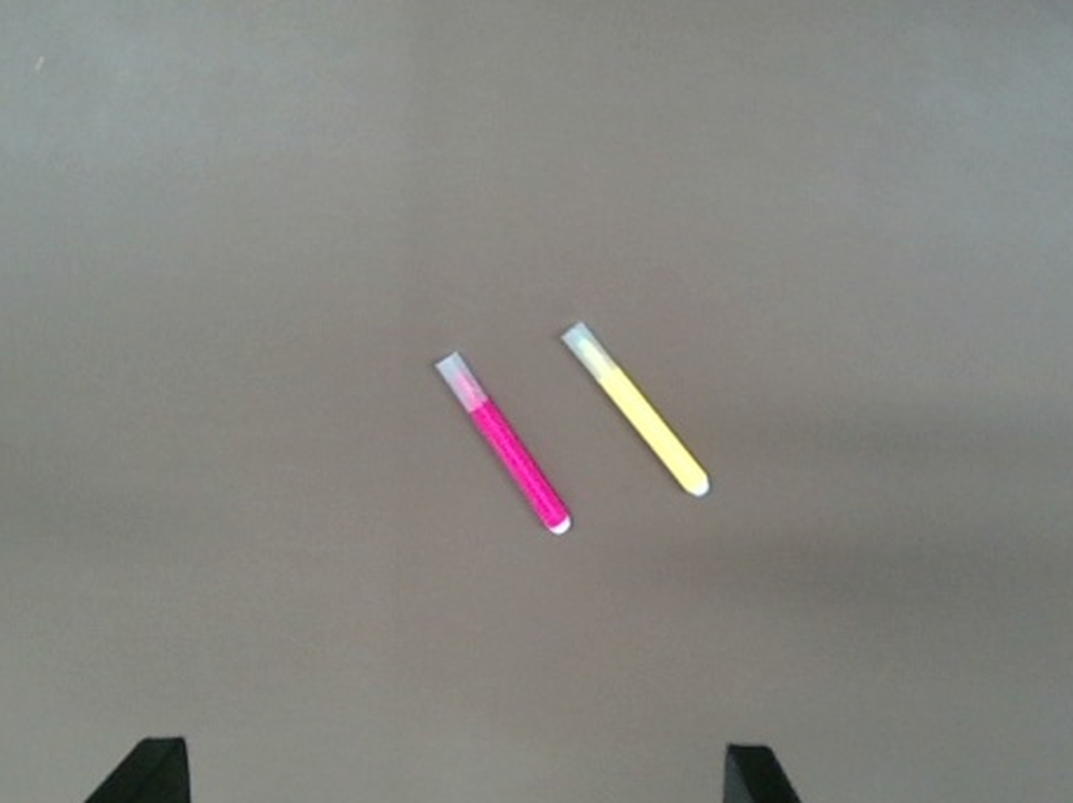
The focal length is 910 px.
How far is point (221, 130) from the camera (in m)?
0.525
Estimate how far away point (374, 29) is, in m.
0.511
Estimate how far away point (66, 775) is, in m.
0.637
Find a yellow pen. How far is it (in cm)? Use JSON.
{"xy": [583, 343], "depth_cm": 54.9}
